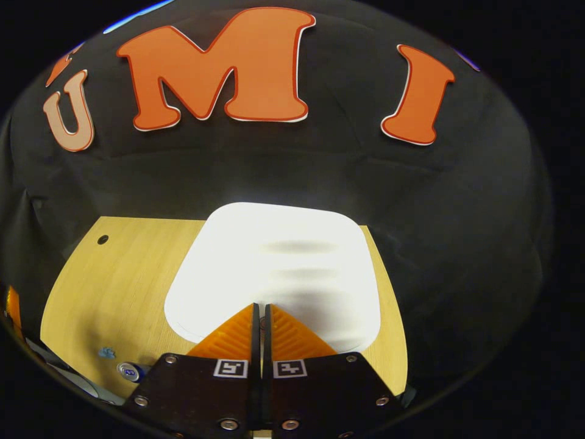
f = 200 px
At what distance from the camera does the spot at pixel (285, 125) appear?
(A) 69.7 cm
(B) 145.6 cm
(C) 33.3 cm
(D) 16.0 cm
C
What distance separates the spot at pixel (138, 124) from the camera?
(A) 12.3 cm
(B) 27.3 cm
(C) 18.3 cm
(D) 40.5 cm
B
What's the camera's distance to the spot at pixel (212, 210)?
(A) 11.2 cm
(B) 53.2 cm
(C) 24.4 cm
B
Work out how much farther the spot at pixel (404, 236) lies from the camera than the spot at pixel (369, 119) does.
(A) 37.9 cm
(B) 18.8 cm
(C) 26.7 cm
C
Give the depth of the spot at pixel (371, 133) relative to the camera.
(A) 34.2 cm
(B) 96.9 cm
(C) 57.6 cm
A
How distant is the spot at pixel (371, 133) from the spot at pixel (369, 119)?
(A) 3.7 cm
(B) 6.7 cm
A
